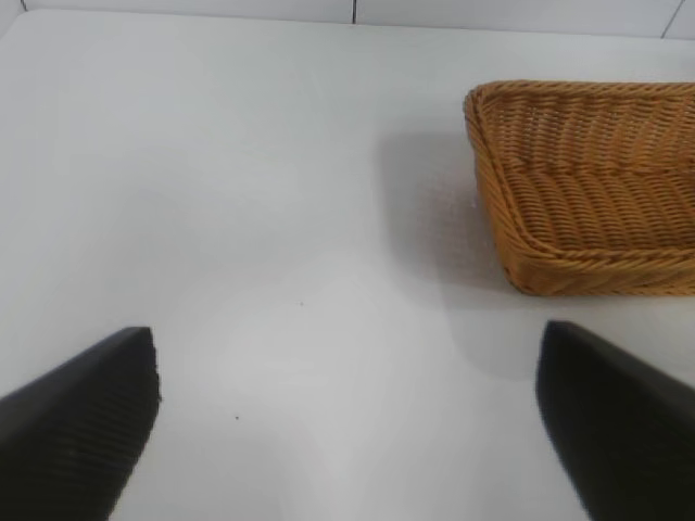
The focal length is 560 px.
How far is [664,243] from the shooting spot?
0.469 meters

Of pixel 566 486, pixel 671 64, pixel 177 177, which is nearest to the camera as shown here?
pixel 566 486

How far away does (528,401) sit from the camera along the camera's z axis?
38.8cm

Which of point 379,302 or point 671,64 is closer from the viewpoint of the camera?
point 379,302

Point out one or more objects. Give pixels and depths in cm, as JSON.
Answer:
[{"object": "basket", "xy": [522, 227], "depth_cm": 37.4}]

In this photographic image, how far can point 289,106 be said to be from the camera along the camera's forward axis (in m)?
0.575

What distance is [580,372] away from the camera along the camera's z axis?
106 mm

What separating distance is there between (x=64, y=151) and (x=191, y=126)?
11.4cm

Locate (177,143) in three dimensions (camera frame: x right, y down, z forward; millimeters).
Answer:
(-166, -96, 529)

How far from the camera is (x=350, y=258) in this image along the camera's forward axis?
18.00 inches

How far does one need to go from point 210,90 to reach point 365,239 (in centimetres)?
24.7

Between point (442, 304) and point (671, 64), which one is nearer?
point (442, 304)

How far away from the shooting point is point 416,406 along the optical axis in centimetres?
38.1

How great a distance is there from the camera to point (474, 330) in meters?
0.421

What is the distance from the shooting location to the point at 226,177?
506mm

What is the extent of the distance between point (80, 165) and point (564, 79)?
0.512 meters

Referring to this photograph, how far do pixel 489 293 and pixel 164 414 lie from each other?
0.830 ft

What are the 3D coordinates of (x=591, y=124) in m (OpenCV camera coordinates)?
(0.210, -0.108, 0.501)
